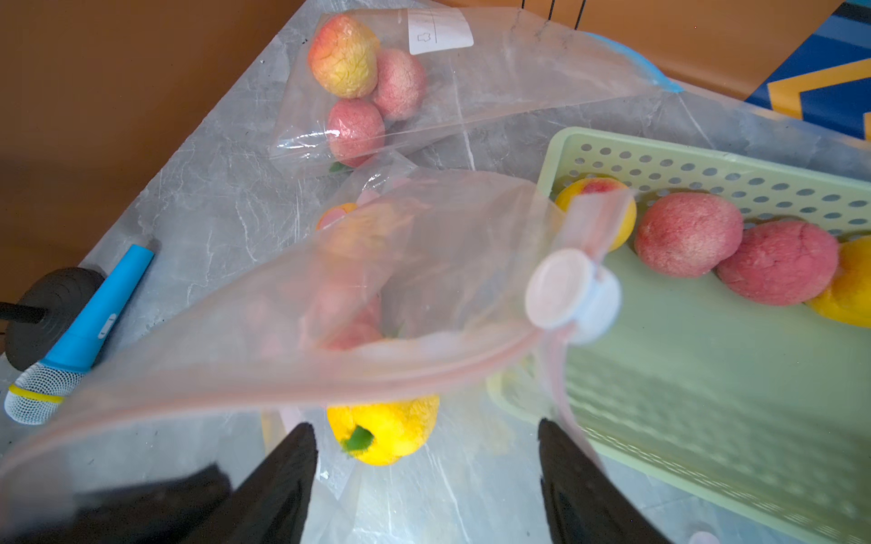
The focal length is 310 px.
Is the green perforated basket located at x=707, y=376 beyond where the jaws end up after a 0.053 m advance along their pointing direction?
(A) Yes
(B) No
(A) Yes
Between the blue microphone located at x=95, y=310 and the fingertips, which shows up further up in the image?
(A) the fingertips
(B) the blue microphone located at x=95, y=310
(B) the blue microphone located at x=95, y=310
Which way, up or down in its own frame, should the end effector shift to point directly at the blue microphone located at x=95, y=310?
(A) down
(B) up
(A) down
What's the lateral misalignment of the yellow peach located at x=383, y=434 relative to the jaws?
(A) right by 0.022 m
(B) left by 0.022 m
(B) left by 0.022 m
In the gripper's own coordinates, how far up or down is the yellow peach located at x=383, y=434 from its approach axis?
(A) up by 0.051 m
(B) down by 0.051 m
(B) down by 0.051 m
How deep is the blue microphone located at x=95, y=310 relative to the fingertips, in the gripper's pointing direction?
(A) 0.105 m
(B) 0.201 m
(B) 0.201 m
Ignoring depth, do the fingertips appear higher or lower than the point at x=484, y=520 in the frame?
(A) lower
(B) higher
(B) higher
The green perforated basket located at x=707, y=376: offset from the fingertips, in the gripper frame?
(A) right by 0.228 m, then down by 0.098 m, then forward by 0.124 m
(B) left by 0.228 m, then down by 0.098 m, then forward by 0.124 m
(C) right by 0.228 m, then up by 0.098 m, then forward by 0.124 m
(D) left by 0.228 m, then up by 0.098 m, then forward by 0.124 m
(A) right by 0.228 m, then down by 0.098 m, then forward by 0.124 m
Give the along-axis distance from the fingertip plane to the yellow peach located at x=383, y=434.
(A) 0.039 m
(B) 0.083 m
(A) 0.039 m
